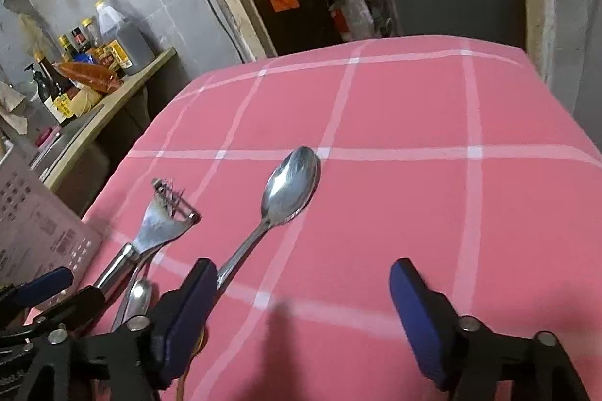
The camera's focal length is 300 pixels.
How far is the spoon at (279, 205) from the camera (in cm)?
18.1
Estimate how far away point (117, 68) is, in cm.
75.3
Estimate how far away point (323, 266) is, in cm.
14.6
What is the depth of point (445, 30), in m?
0.84
